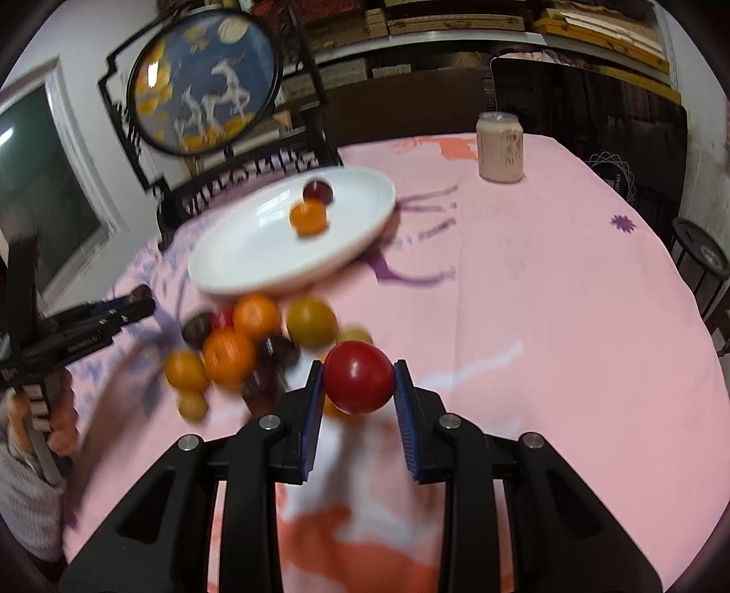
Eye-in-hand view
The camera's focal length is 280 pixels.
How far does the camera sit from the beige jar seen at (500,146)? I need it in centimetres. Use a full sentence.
The distance from the camera to the beige jar seen at (500,146) is 28.3 cm.

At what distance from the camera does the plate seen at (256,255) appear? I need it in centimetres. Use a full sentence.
Along the camera's viewing axis, the plate seen at (256,255) is 31.4 cm out.

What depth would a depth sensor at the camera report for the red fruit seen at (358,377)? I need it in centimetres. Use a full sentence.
In camera coordinates, the red fruit seen at (358,377) has a depth of 10.6 cm.

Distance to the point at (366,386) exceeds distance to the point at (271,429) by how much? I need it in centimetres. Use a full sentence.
The difference in camera distance, the point at (366,386) minus the point at (271,429), is 3.4 cm.

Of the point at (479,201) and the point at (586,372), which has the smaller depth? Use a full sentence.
Between the point at (479,201) and the point at (586,372), the one closer to the camera is the point at (586,372).

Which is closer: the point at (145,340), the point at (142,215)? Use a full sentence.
Of the point at (145,340) and the point at (142,215), the camera is closer to the point at (145,340).

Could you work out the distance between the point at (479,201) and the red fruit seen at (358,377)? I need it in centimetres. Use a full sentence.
The distance of the point at (479,201) from the red fruit seen at (358,377) is about 27.1 cm.

